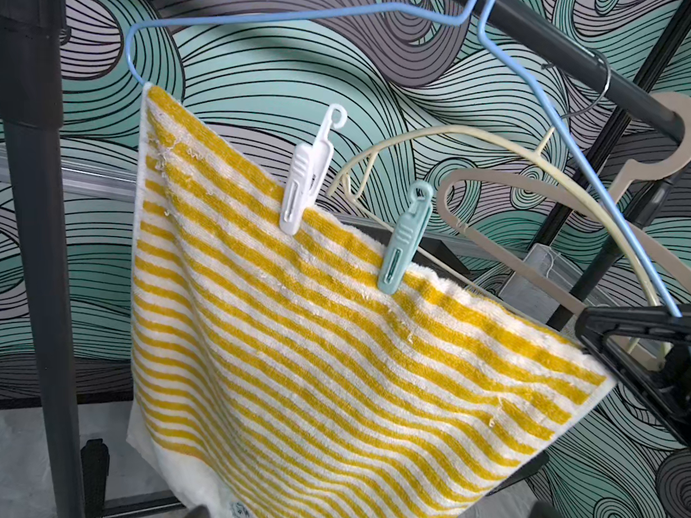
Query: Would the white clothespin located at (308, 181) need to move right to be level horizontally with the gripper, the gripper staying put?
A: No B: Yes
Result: B
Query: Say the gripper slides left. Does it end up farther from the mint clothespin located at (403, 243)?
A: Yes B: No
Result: A
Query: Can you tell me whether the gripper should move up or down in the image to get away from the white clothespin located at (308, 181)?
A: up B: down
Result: B
